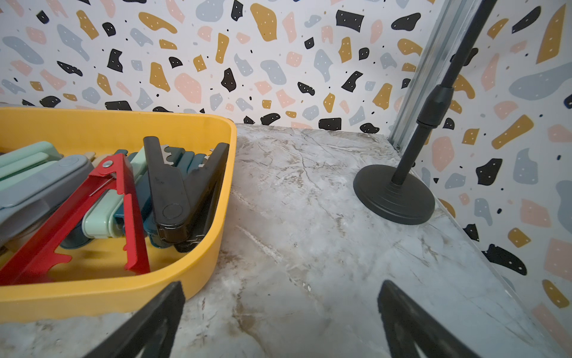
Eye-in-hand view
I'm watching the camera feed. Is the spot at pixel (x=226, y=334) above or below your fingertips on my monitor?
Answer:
Below
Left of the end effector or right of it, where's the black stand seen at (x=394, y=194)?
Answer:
Right
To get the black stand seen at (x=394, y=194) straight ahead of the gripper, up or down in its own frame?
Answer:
Down
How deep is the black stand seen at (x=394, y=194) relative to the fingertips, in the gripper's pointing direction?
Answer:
7.3 in
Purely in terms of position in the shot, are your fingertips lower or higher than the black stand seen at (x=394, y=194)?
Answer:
Lower
